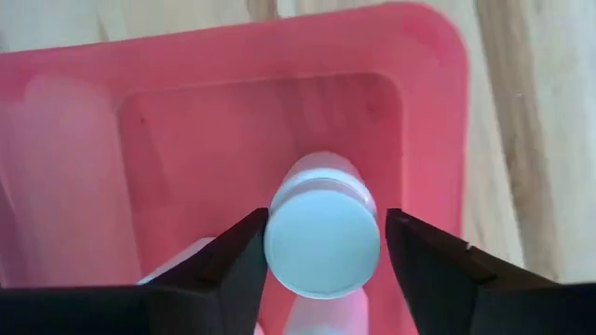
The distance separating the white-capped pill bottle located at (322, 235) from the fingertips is 0.015 m.
